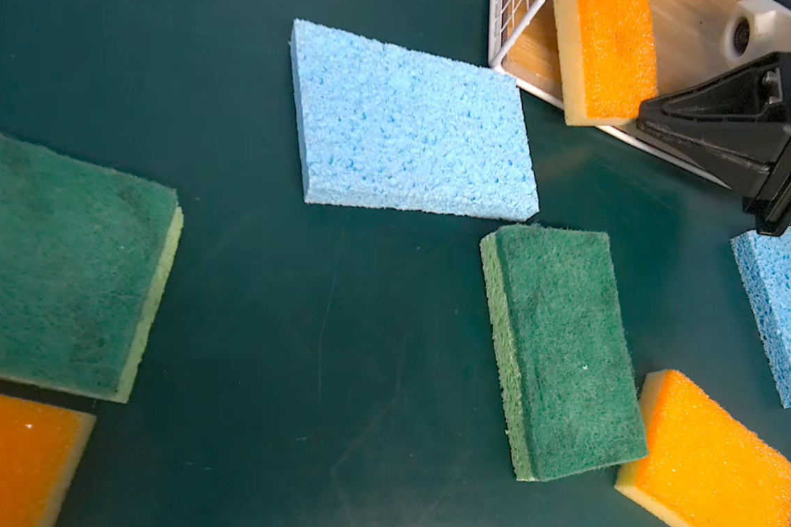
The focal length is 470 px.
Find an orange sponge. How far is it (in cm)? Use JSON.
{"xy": [708, 480], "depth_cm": 25.1}
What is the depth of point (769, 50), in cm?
28.8
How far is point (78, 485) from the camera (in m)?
0.152
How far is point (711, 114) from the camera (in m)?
0.251
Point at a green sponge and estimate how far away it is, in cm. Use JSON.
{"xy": [566, 368], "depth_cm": 22.0}
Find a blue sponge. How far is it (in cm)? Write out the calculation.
Position in the image: (413, 128)
Endpoints: (297, 110), (525, 130)
Size in the image = sqrt((525 - 297)^2 + (130 - 110)^2) = 229 px
Actual size: about 11.4 cm
Distance = focal length * actual size / size in the image = 470 * 11.4 / 229 = 23.4 cm
